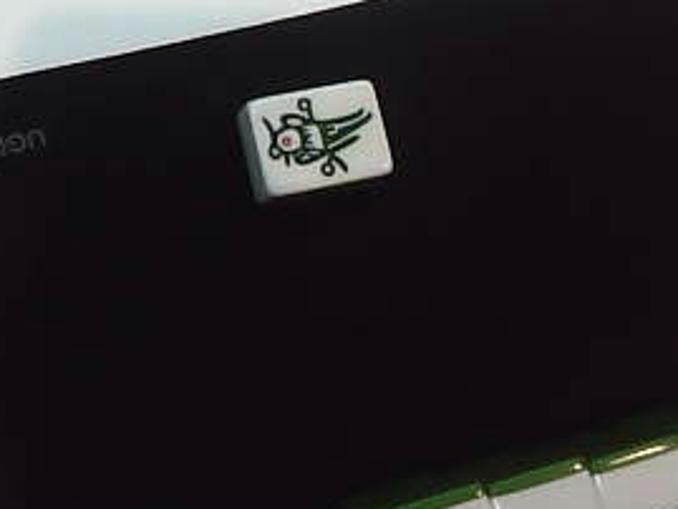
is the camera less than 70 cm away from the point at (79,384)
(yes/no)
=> yes
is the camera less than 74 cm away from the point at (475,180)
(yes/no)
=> yes
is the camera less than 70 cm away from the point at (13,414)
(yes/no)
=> yes
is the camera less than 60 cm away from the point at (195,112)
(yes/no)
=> yes
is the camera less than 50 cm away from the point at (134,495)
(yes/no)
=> yes
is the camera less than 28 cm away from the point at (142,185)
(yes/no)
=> no
